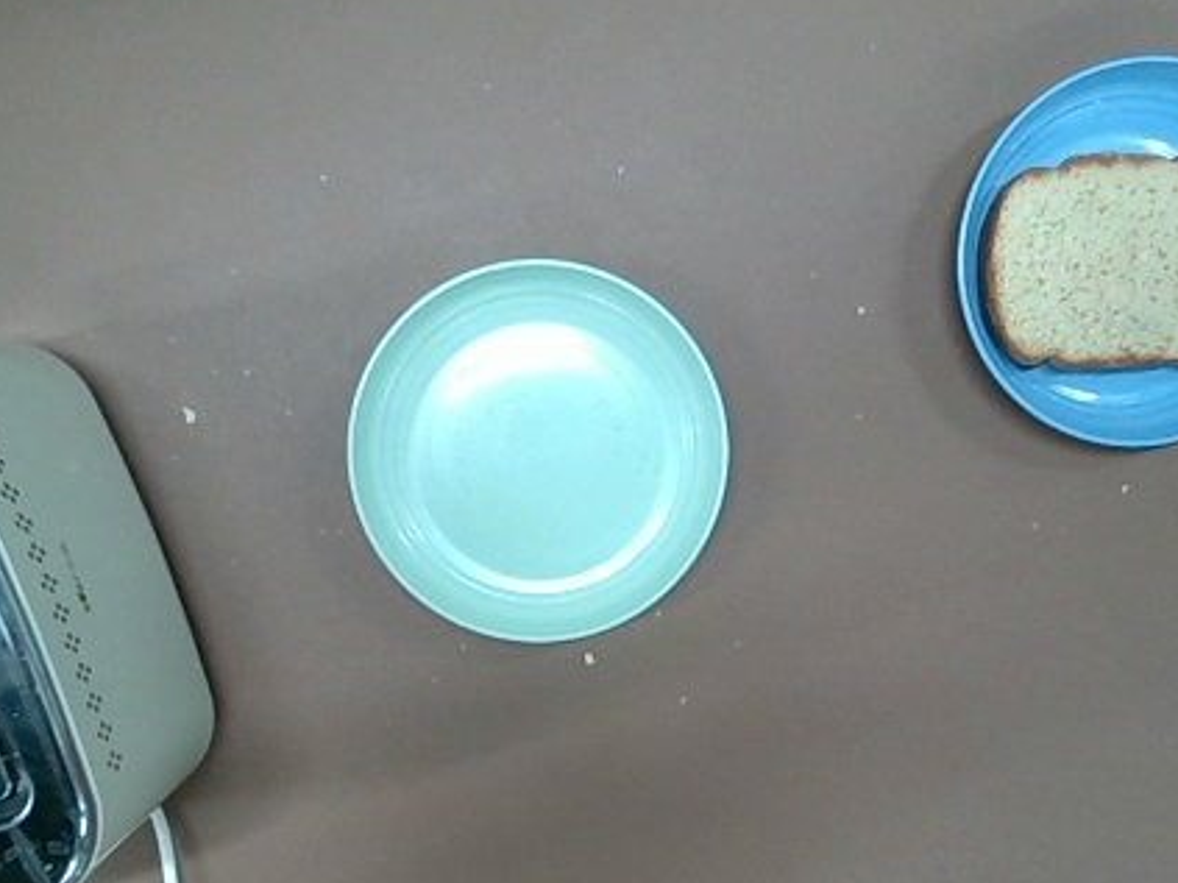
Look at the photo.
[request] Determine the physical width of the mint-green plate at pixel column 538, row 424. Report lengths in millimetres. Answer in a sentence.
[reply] The span of the mint-green plate at pixel column 538, row 424 from edge to edge is 198 millimetres.
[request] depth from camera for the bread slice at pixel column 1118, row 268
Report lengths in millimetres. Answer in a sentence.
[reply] The bread slice at pixel column 1118, row 268 has a depth from the camera of 559 millimetres.
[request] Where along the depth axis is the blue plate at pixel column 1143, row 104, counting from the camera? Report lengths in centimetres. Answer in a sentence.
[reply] The distance between the lens and the blue plate at pixel column 1143, row 104 is 56.0 centimetres.
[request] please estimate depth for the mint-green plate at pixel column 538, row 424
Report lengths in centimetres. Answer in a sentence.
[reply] The z-distance from the camera to the mint-green plate at pixel column 538, row 424 is 57.9 centimetres.
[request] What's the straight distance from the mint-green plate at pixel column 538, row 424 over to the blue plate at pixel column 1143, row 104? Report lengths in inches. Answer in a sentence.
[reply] Between the mint-green plate at pixel column 538, row 424 and the blue plate at pixel column 1143, row 104, the distance is 14.1 inches.
